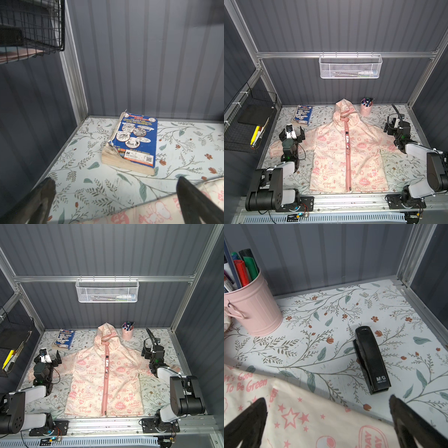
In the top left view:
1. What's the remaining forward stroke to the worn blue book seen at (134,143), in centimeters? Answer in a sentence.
Moving straight along its axis, the tool tip reaches the level of the worn blue book seen at (134,143) after 20.1 cm.
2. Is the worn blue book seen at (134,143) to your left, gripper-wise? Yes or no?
No.
